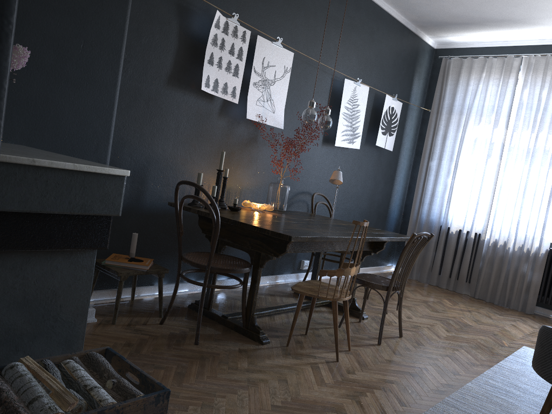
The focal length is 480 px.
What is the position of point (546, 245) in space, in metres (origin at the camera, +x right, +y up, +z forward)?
(2.87, -0.32, 5.08)

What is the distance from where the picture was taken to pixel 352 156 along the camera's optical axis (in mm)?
5192

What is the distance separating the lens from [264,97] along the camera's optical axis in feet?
12.7

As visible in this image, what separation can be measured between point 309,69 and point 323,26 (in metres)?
0.43

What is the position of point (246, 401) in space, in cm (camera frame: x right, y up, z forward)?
(-13, -86, 219)

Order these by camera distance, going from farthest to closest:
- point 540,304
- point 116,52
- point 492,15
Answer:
point 540,304 → point 492,15 → point 116,52

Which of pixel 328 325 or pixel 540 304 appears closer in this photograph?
pixel 328 325

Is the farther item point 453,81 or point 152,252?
point 453,81

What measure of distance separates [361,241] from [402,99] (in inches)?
130

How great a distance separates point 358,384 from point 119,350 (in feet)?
4.22

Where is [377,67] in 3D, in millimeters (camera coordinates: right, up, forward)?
(1112, 1614, 5231)

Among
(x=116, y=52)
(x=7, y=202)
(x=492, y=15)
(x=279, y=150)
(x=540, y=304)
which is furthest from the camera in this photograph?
(x=540, y=304)

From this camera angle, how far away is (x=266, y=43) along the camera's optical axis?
149 inches

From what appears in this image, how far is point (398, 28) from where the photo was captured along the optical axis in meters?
5.41

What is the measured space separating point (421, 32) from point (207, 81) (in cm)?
348

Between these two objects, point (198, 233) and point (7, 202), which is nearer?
point (7, 202)

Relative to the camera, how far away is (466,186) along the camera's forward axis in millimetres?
5670

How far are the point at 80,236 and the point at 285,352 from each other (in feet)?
5.22

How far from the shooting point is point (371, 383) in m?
2.63

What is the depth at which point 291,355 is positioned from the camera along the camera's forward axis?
9.29 ft

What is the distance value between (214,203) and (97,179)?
3.36 ft

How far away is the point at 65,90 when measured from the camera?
2.49 m

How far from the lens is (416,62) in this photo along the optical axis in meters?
5.87
